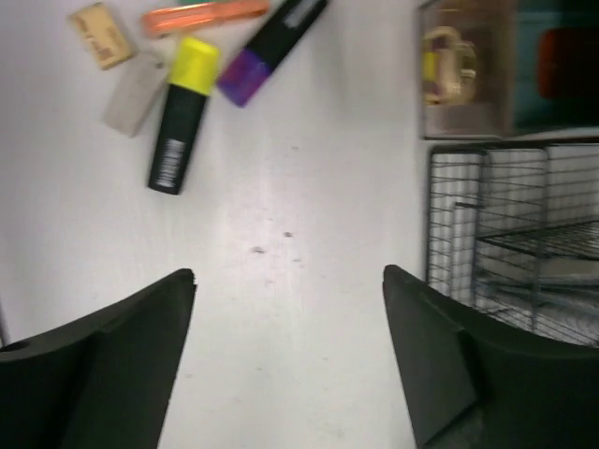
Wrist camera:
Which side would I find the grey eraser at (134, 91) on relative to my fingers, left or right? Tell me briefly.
My answer: left.
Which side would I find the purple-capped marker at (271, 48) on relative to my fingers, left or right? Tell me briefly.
My answer: left.
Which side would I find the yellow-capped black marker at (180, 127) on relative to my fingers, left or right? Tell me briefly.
My answer: left.
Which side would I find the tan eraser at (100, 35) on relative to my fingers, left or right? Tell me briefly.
My answer: left.
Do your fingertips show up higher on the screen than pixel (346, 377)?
Yes.
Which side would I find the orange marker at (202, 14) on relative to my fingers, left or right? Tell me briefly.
My answer: left.
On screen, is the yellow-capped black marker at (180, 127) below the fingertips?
No.
